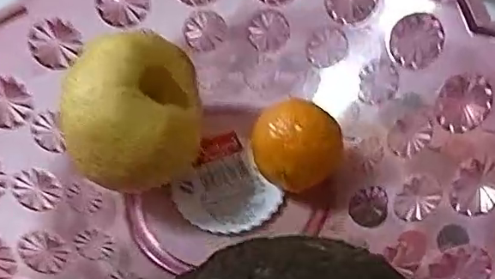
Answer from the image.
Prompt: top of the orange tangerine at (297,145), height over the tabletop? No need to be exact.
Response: 43 millimetres

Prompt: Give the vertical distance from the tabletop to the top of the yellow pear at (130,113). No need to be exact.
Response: 68 millimetres

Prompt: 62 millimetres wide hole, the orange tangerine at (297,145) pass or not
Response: Yep

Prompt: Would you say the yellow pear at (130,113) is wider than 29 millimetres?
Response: Yep

